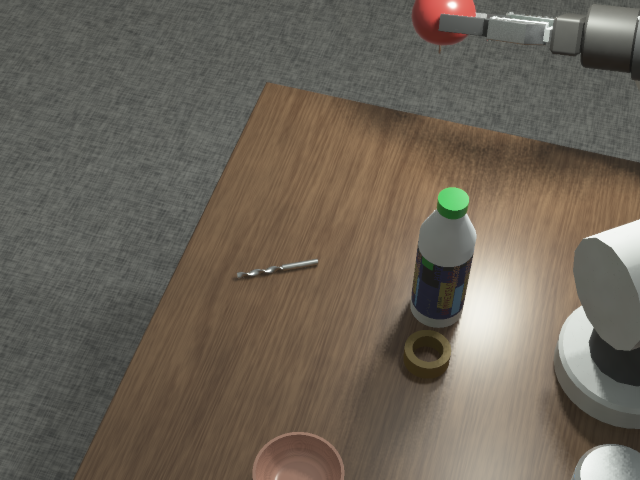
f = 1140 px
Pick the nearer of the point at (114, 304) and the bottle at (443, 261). bottle at (443, 261)
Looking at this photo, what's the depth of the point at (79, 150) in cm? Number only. 222.6
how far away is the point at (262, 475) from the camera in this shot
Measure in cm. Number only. 108.2
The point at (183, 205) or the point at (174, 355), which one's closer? point at (174, 355)
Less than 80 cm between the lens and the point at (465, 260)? Nope.
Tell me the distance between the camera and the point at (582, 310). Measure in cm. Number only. 118.8
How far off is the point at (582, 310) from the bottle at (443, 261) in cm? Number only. 17.0
